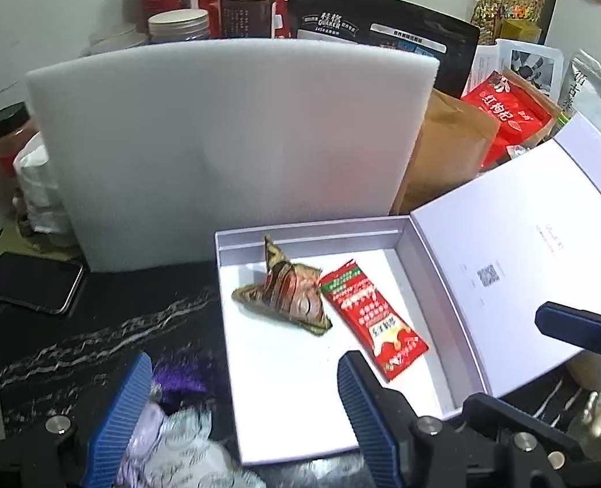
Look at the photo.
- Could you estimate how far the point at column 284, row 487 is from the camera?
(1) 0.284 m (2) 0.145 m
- 1
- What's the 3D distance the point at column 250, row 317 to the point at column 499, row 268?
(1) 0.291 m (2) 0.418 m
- 1
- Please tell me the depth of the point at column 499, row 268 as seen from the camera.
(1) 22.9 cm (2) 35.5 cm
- 2
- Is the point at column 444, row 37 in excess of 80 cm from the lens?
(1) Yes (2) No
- 2
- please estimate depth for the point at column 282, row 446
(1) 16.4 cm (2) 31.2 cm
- 2
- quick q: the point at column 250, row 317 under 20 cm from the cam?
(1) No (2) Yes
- 1
